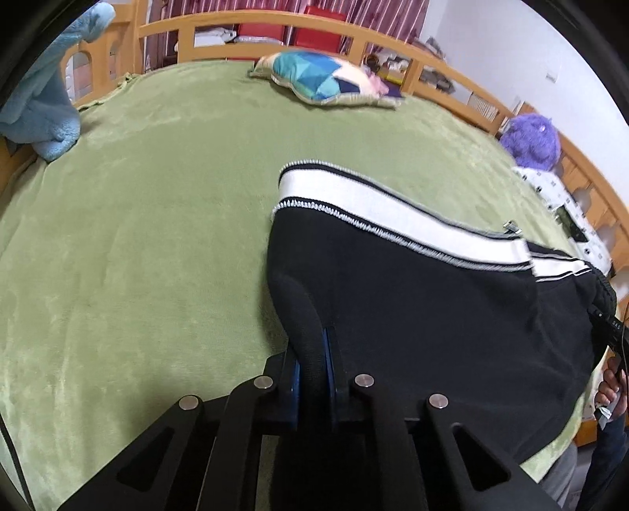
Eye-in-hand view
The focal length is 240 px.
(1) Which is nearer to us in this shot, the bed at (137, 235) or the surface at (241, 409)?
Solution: The surface at (241, 409).
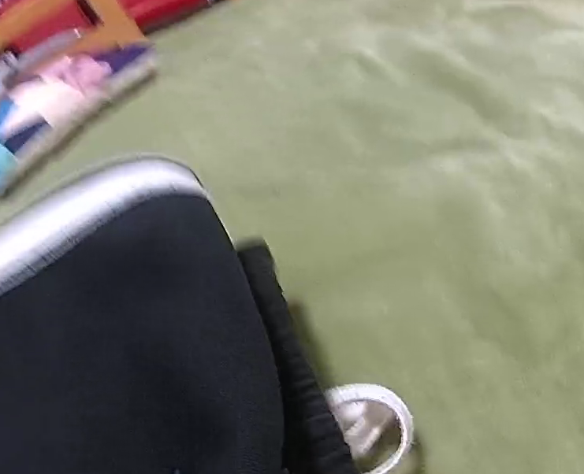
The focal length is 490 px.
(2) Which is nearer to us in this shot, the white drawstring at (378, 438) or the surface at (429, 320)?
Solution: The white drawstring at (378, 438).
